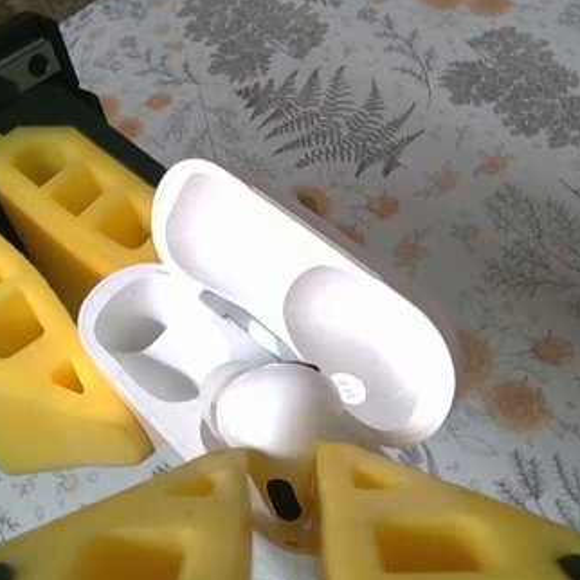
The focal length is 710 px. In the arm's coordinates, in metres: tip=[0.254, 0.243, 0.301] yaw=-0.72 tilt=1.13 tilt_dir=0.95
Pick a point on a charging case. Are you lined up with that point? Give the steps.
Charging case: pixel (238, 242)
Spot straight below the gripper: (282, 481)
Error right in the image: about -0.005 m
Error up in the image: about 0.036 m
Image right, in the arm's axes = (cos(yaw), sin(yaw)) = (cos(-0.72), sin(-0.72)) = (0.752, -0.659)
Image up, in the arm's axes = (-sin(yaw), cos(yaw)) = (0.659, 0.752)
Move = error right * image right + error up * image up = -0.005 * (0.752, -0.659) + 0.036 * (0.659, 0.752) = (0.020, 0.030) m
Target = tip + move = (0.254, 0.243) + (0.020, 0.030) = (0.274, 0.273) m
Distance to move = sqrt(0.020^2 + 0.030^2) = 0.036 m
Lined up (within 0.02 m)? 0.036 >= 0.02, so no
